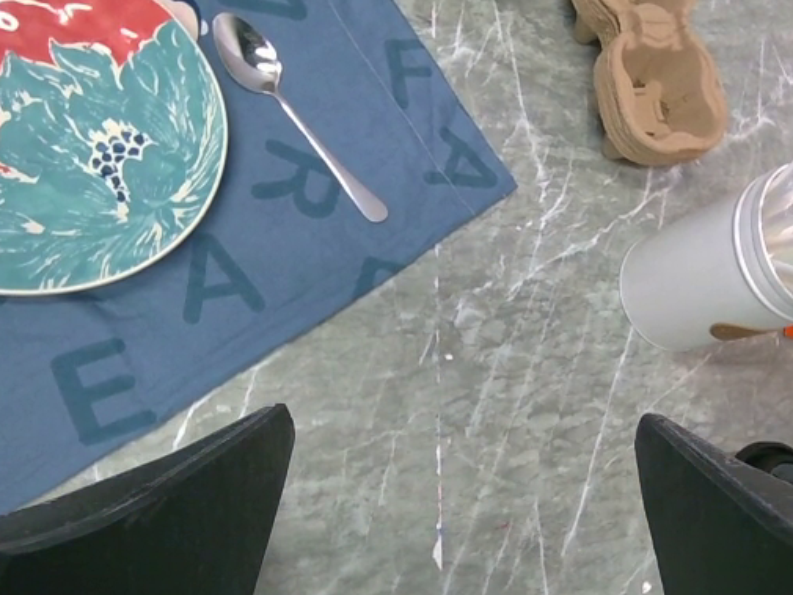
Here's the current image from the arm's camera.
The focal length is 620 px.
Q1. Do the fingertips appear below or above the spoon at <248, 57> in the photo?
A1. below

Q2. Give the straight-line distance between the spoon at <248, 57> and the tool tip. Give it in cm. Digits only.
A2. 38.0

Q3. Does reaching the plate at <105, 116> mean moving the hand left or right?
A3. left

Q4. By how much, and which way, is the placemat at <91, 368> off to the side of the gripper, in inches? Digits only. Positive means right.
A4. -9.2

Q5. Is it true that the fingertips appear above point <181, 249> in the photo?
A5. no

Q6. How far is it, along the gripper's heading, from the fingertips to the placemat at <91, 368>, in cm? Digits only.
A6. 14.1

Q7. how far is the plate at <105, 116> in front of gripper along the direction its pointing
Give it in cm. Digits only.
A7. 27.2

